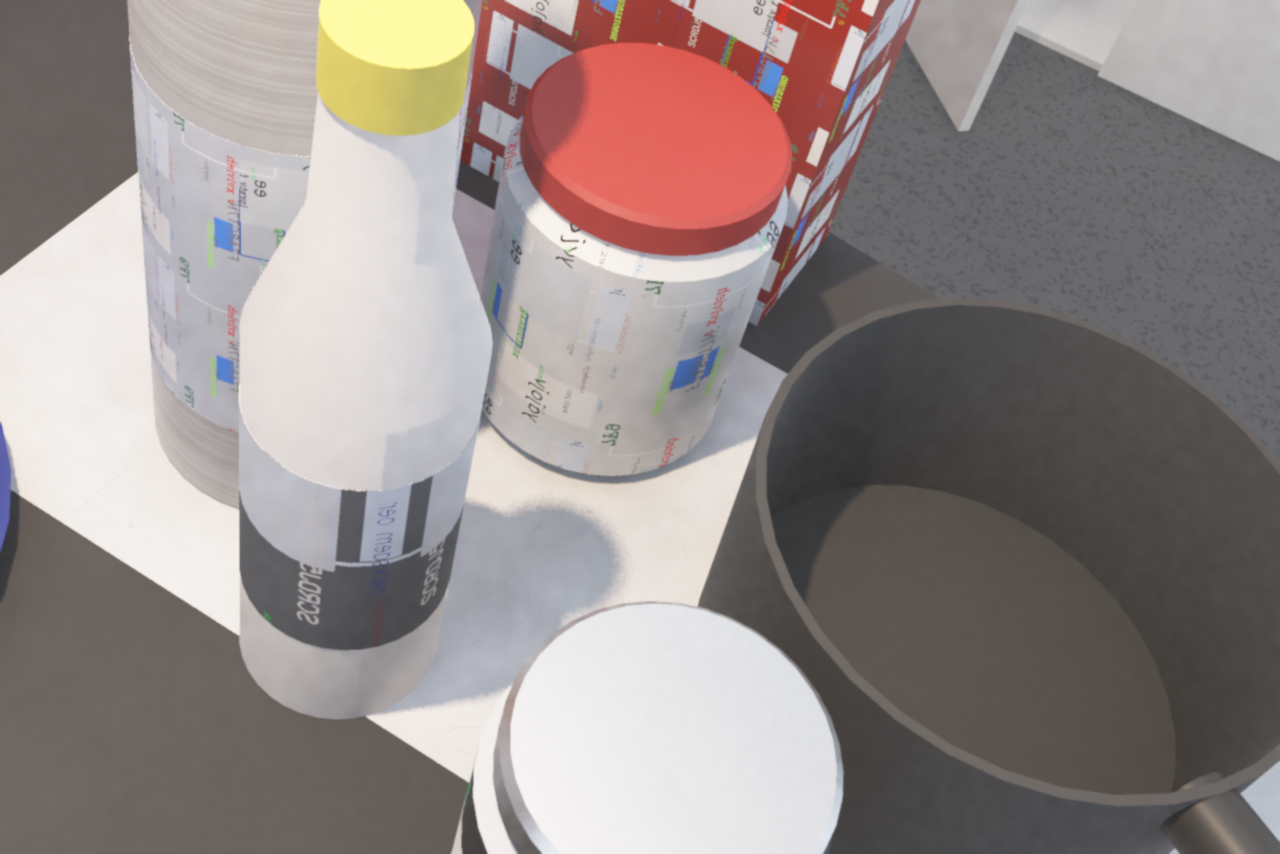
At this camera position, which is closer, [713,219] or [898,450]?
[713,219]

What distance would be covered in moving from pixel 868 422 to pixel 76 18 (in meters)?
0.36

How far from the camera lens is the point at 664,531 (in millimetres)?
535

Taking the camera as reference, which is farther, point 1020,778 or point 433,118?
point 1020,778

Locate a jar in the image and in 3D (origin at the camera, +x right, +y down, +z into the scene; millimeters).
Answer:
(628, 254), at (-3, -50, 462)

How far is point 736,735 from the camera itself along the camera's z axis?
326mm

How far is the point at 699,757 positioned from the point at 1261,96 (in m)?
1.80

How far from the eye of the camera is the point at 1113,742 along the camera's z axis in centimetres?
51.2

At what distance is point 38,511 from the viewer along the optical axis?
493mm

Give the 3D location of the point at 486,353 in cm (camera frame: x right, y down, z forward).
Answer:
(-3.7, -1.8, 38.1)

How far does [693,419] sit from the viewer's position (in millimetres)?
532

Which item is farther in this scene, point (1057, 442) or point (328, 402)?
point (1057, 442)

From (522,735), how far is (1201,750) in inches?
10.63

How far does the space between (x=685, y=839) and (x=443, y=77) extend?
0.15m

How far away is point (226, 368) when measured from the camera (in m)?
0.46

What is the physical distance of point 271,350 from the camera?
1.185 feet

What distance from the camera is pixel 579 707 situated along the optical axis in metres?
0.32

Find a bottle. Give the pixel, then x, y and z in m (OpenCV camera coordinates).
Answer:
[362, 375], at (-0.062, -0.012, 0.356)

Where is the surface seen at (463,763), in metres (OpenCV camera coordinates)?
(-0.052, 0.099, 0.468)
